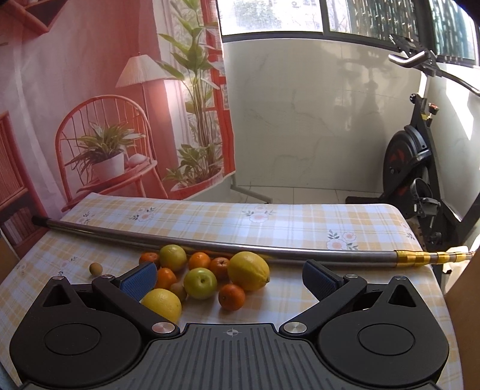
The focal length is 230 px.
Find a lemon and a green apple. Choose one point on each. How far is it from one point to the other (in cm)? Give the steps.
Lemon: at (249, 271), depth ≈ 29.6 cm
Green apple: at (200, 280), depth ≈ 29.7 cm
Offset across the image ≈ 6.8 cm
Depth offset = 29.7 - 29.6 = 0.1 cm
Distance = sqrt(offset across the image^2 + depth offset^2) = sqrt(6.8^2 + 0.1^2) = 6.8 cm
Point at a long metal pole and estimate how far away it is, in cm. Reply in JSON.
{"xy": [389, 259], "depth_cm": 29.1}
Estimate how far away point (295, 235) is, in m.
0.410
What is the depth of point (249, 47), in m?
1.047
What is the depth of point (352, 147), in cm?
123.9
